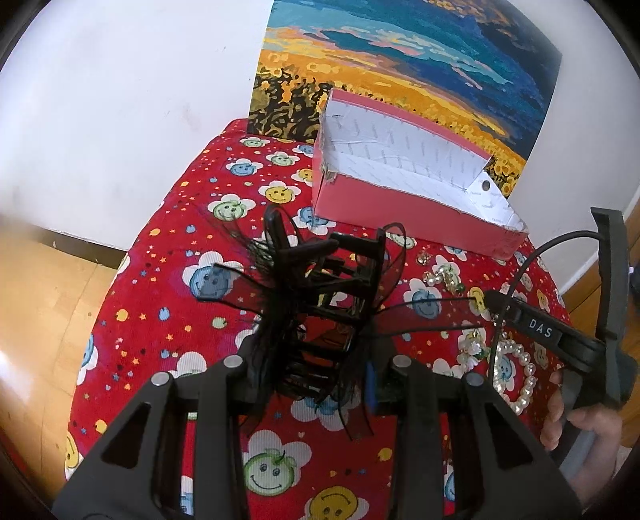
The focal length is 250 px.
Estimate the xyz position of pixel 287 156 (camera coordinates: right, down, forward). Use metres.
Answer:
(-0.035, -0.122, 0.285)

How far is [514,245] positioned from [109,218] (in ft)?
2.85

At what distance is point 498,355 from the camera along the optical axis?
5.70 inches

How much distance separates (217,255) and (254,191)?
0.275ft

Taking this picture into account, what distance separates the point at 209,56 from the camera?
0.863ft

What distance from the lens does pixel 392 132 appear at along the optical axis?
11.81 inches

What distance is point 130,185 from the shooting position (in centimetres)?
42.8

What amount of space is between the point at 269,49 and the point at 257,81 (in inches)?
1.95

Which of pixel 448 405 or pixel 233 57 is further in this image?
pixel 233 57

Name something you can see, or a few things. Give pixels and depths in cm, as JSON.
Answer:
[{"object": "red smiley-flower tablecloth", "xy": [168, 288], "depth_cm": 13.8}]

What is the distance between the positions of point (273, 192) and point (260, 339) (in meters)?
0.17

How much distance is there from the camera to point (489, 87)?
0.786ft

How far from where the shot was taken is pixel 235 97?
320mm

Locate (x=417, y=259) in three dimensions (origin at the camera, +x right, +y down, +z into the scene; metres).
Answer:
(0.093, 0.004, 0.211)

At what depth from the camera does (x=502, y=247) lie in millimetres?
235

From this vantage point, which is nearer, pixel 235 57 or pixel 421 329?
pixel 421 329

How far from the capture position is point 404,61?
240 mm

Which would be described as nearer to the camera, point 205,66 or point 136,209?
point 205,66
